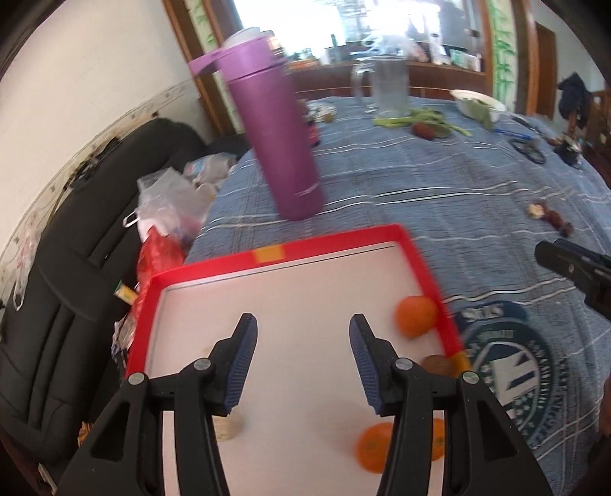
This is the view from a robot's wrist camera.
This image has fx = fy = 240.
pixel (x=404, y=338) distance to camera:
0.16 m
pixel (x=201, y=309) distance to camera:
0.21 m
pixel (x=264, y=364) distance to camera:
0.17 m
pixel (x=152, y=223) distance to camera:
0.60 m
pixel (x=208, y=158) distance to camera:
0.85 m
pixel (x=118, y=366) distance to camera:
0.53 m
